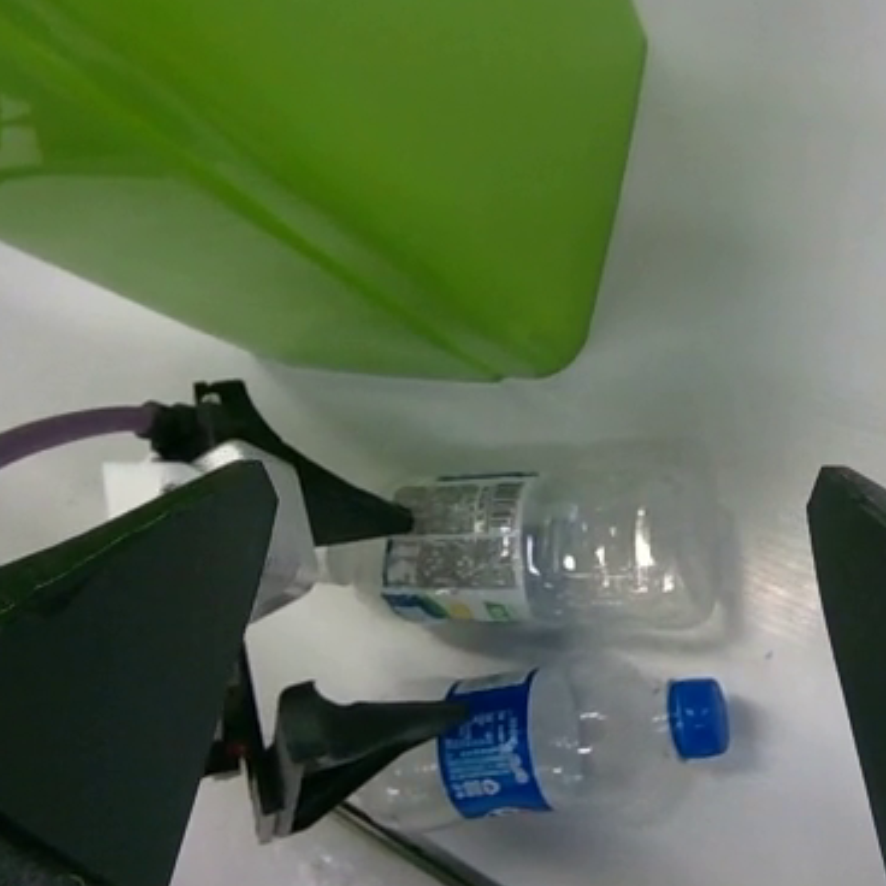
Q1. Is the bottle at <581, 735> less than 20 inches away from the gripper tips or not? Write 1 for yes and 0 for no.
A1. 1

